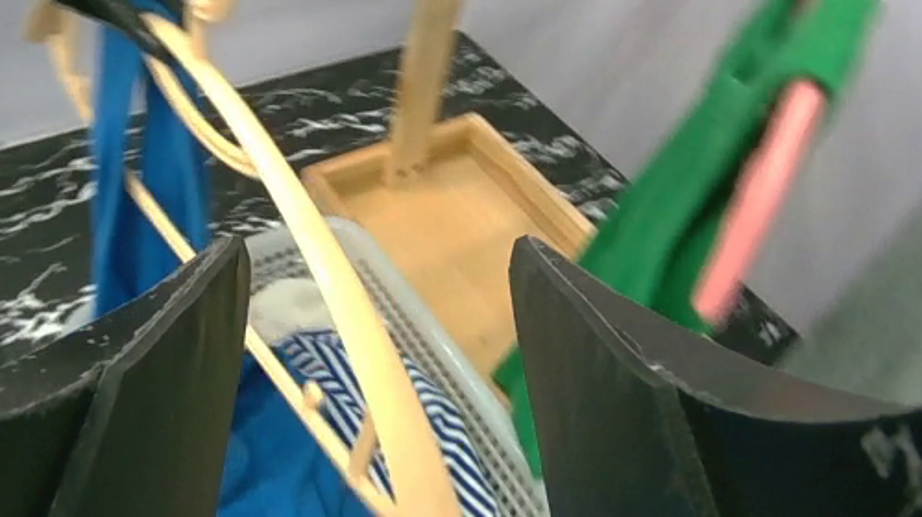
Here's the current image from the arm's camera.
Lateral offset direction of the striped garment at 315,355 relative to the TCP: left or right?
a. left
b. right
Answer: a.
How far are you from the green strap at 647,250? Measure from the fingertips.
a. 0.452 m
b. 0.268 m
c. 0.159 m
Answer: b.
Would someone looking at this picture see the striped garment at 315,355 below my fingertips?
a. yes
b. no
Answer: a.
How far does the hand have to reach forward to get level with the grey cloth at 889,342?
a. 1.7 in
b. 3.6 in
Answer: b.
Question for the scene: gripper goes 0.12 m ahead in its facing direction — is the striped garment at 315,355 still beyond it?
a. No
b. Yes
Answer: b.
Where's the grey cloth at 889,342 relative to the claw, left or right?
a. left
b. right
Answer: b.
